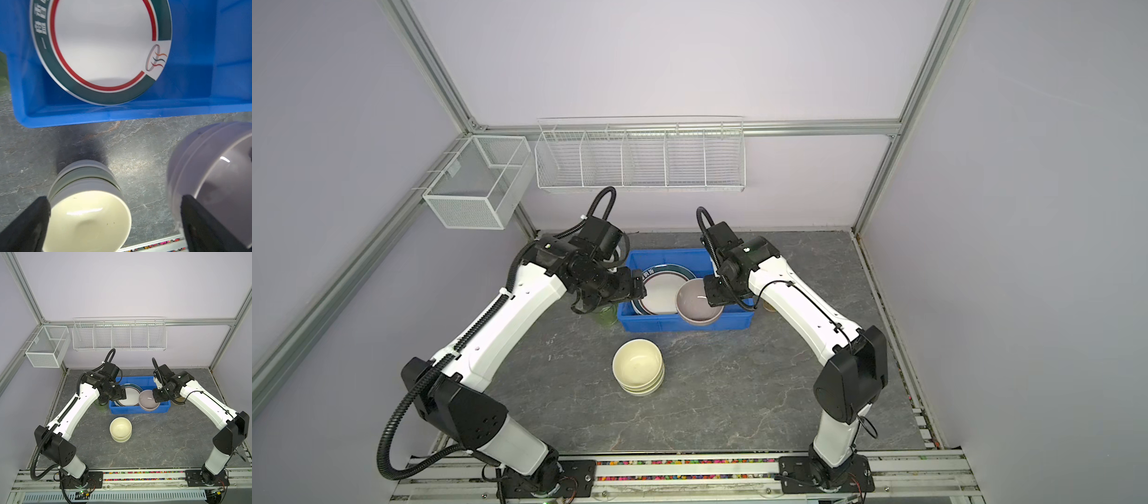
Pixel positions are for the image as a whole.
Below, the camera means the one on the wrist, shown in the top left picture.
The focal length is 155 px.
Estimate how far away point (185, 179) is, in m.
0.116
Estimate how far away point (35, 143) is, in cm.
27.6
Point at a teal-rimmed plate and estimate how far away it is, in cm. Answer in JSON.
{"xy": [103, 30], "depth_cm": 23.3}
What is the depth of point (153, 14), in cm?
23.9
